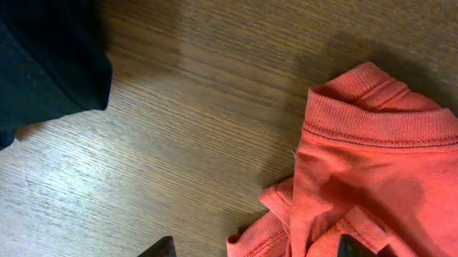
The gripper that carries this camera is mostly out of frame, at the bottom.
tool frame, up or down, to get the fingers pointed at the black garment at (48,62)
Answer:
up
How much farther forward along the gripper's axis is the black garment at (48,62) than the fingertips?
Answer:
5cm
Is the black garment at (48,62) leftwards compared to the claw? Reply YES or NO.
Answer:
YES
